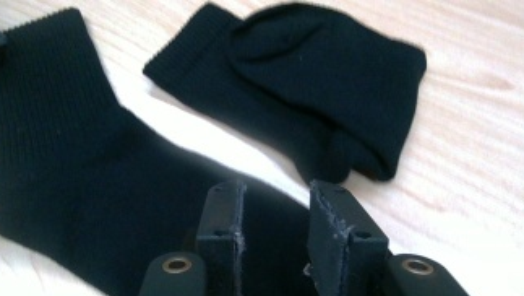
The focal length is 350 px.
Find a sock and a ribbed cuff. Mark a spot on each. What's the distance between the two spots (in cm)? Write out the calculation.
Sock: pixel (296, 75), depth ≈ 19.2 cm
Ribbed cuff: pixel (211, 21), depth ≈ 21.3 cm
Gap in the image plane ≈ 6.2 cm
Depth gap = 21.3 - 19.2 = 2.1 cm
Total distance = √(gap in the image plane² + depth gap²) = √(6.2² + 2.1²) = 6.5 cm
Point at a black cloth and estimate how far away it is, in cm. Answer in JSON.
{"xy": [94, 192], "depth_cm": 17.4}
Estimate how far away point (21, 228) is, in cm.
16.6
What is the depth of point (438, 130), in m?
0.19
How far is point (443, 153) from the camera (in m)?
0.18
